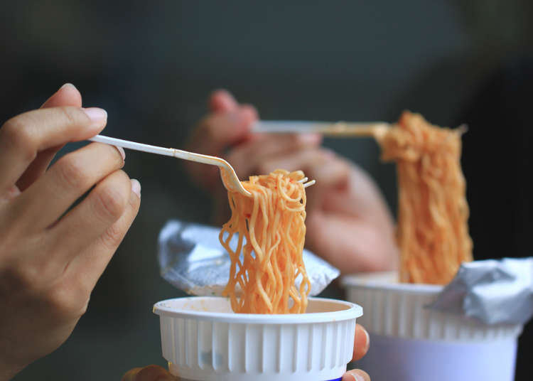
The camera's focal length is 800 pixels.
longest extent of the cup lip at pixel column 262, row 318 (mm) = 90
the torn foil lid at pixel column 212, row 260 major axis length (mm) = 100
farther item, the torn foil lid at pixel column 212, row 260 vs the cup lip at pixel column 262, row 318 = torn foil lid
